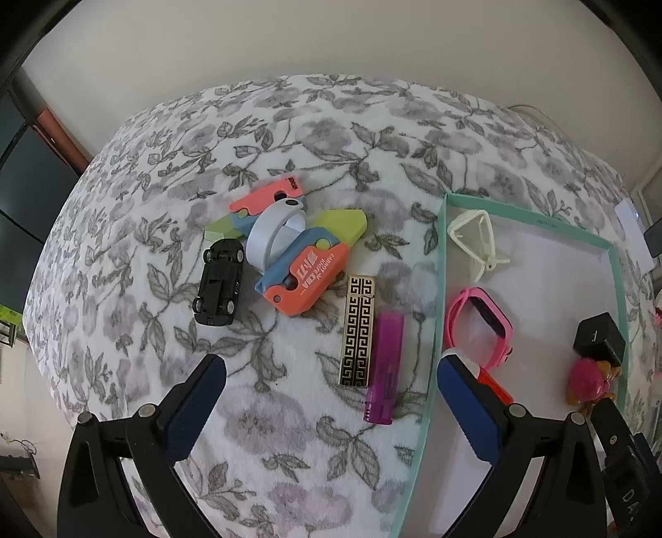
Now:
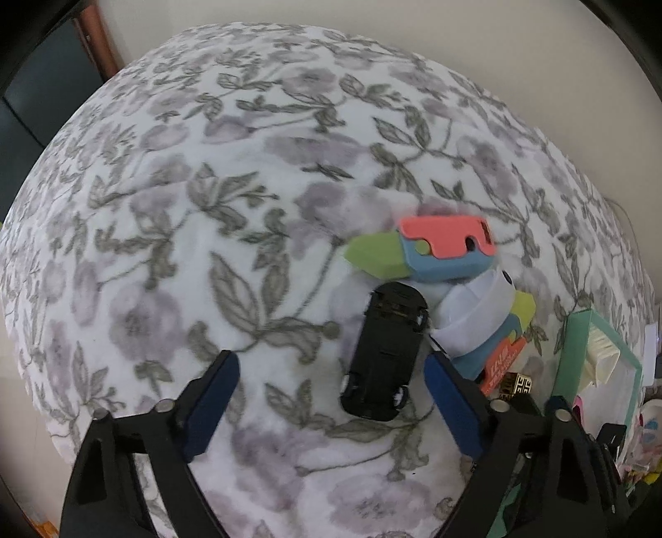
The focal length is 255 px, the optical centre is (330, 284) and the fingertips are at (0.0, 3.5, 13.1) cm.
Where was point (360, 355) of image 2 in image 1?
[202, 286]
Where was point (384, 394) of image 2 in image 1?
[214, 305]
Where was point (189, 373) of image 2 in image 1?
[140, 334]
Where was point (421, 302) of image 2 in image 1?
[238, 245]
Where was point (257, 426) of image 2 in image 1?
[171, 357]
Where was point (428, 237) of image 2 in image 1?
[246, 206]
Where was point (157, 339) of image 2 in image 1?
[125, 321]
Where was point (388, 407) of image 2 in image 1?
[219, 314]
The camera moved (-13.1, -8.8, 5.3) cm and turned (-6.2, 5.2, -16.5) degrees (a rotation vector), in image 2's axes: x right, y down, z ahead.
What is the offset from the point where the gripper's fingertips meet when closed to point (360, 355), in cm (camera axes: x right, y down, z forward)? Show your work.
Same point in image 1: (202, 286)
Lens distortion: too large to triangulate
Estimated depth ≈ 12.6 cm
Right of the camera = (x - centre x) · depth / focal length = (360 - 330) · 12.6 / 255 = 1.5 cm
Down from the camera = (y - centre y) · depth / focal length = (355 - 284) · 12.6 / 255 = 3.5 cm
Offset = (right, down, depth) - fingertips = (1.5, 3.5, 12.6) - (0.0, 3.5, 13.1) = (1.5, 0.0, -0.5) cm
Between the fingers? yes
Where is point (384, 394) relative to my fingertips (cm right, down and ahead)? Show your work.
Same point in image 1: (214, 305)
Lens distortion: too large to triangulate
Estimated depth ≈ 12.0 cm
Right of the camera ≈ 2.8 cm
Down from the camera ≈ 5.6 cm
Offset = (right, down, depth) - fingertips = (2.8, 5.6, 12.0) - (0.0, 3.5, 13.1) = (2.8, 2.1, -1.1) cm
Between the fingers? maybe
